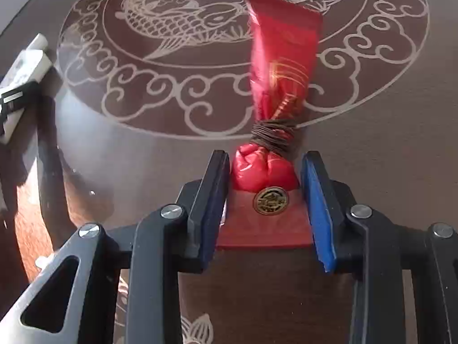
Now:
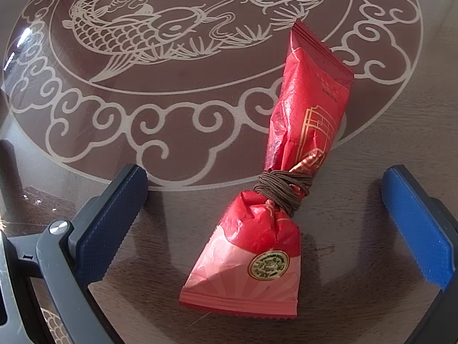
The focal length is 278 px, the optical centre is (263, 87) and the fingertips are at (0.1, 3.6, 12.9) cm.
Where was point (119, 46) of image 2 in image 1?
[170, 32]
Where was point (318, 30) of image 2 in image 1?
[336, 22]
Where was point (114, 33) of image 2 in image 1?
[165, 22]
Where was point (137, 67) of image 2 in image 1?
[186, 48]
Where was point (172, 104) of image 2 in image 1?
[216, 75]
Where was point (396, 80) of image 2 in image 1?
[402, 60]
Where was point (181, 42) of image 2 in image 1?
[223, 29]
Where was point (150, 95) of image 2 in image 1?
[197, 68]
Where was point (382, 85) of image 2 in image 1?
[390, 64]
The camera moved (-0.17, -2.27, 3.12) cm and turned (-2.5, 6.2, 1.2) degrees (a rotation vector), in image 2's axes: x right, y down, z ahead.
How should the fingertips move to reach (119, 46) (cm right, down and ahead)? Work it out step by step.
In image 1: (170, 32)
Lens distortion: large, but it has little effect on this depth
With the camera's turn undone = (170, 32) rotated by (2.5, -6.2, -1.2) degrees = (133, 19)
Disparity in y = 19 - 46 = -27 px
Pixels from centre = 19 - 87 = -68 px
Depth = (focal length * move down - pixels from centre * move ahead) / disparity = (278 * (-2.27) - (-68) * 3.12) / (-27) = (-631.06 - (-212.16)) / (-27) = -418.9 / (-27) = 15.5 cm
Right of the camera: about -8.9 cm
Down from the camera: about -2.6 cm
From the fingertips = (right, down, depth) - fingertips = (-8.9, -2.6, 15.5) - (0.1, 3.6, 12.9) = (-9.0, -6.2, 2.6) cm
Between the fingers? no
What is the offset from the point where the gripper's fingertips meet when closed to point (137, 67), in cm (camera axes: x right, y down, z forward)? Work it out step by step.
In image 1: (186, 48)
Lens distortion: large, but it has little effect on this depth
With the camera's turn undone = (186, 48) rotated by (2.5, -6.2, -1.2) degrees = (151, 36)
Disparity in y = 36 - 67 = -31 px
Pixels from centre = 36 - 87 = -51 px
Depth = (focal length * move down - pixels from centre * move ahead) / disparity = (278 * (-2.27) - (-51) * 3.12) / (-31) = (-631.06 - (-159.12)) / (-31) = -471.94 / (-31) = 15.2 cm
Right of the camera: about -7.5 cm
Down from the camera: about -1.2 cm
From the fingertips = (right, down, depth) - fingertips = (-7.5, -1.2, 15.2) - (0.1, 3.6, 12.9) = (-7.6, -4.8, 2.3) cm
Between the fingers? no
